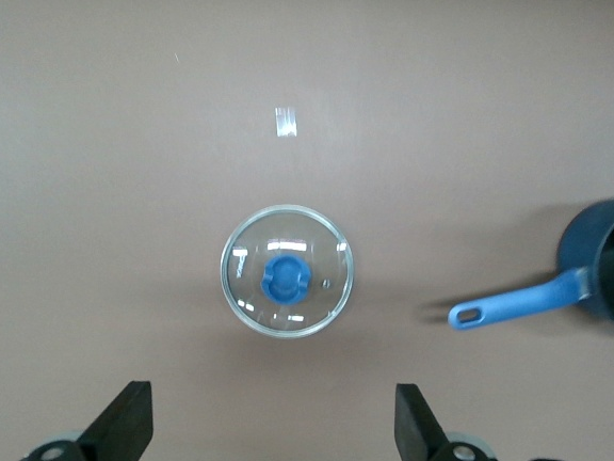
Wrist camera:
the lid at column 287, row 285 z distance from camera ... 0.515 meters
depth of the surface at column 595, row 323 ... 0.558 meters
distance the lid at column 287, row 285 to the surface at column 236, row 299 ... 0.080 meters
the surface at column 236, row 299 distance from viewpoint ... 0.548 meters
distance from camera to the surface at column 61, row 370 ... 0.558 meters
